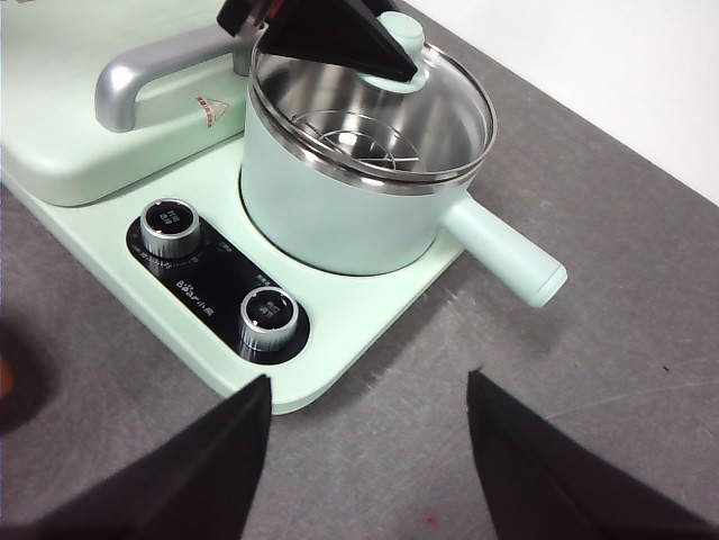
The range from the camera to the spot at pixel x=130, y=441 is 29.8 cm.
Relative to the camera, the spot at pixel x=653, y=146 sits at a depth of 62.9 cm.
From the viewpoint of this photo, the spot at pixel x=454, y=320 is 41.2 cm away.
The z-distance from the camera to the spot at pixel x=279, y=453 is 31.6 cm.
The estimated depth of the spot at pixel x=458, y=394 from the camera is 37.3 cm.
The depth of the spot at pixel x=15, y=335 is 31.6 cm.
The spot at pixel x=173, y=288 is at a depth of 29.8 cm.
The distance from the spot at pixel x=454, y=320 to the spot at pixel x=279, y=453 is 17.4 cm.
